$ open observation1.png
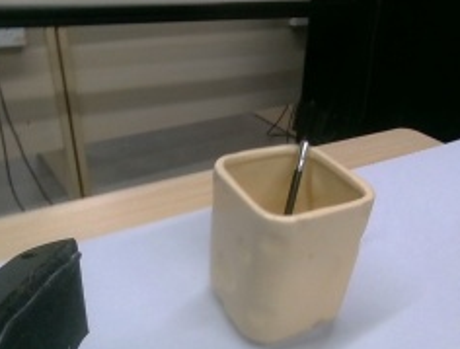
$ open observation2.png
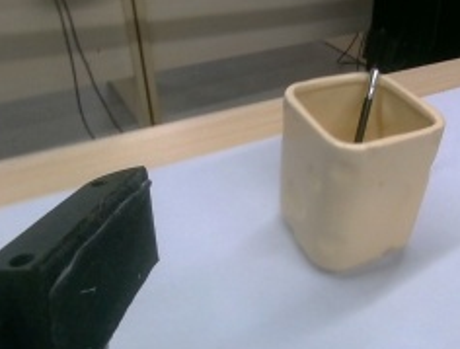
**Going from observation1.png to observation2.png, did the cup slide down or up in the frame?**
up

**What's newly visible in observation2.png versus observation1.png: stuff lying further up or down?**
down

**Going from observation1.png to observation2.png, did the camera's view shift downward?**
yes

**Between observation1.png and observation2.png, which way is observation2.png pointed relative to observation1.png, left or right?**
left

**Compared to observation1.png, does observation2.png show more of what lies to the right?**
no

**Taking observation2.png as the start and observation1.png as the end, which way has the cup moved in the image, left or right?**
left

